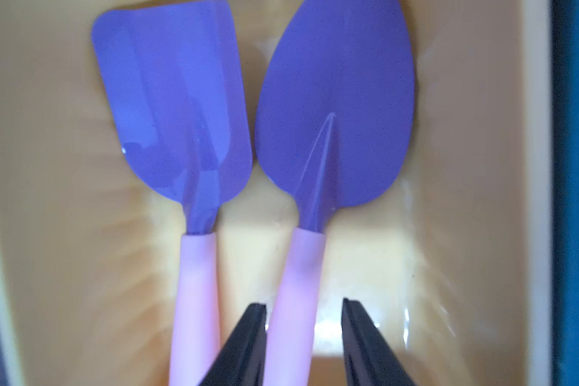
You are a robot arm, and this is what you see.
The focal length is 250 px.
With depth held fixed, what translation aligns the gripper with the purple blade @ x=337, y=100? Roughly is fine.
You'd go 15 millimetres to the right and 65 millimetres up.

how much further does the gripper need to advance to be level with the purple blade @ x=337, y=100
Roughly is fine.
56 millimetres from the fingertips.

